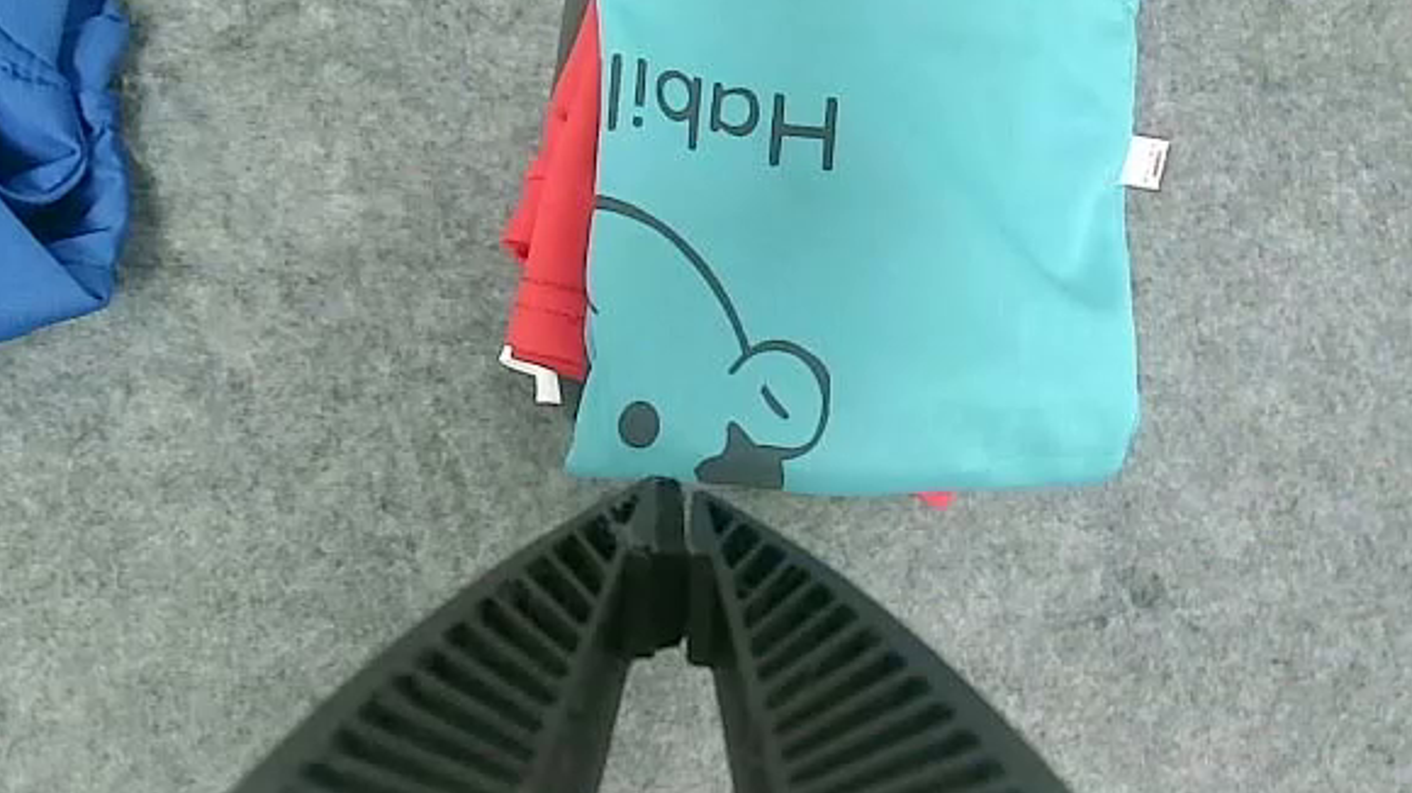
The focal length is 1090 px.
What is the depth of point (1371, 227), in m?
0.40
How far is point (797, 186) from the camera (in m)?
0.28
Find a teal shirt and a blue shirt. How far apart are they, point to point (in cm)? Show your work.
Teal shirt: pixel (882, 215), depth ≈ 27.8 cm
Blue shirt: pixel (27, 166), depth ≈ 26.7 cm
Difference in the image plane ≈ 20.9 cm
Depth difference = 27.8 - 26.7 = 1.1 cm
Distance = sqrt(difference in the image plane^2 + depth difference^2) = sqrt(20.9^2 + 1.1^2) = 20.9 cm
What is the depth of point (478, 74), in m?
0.33
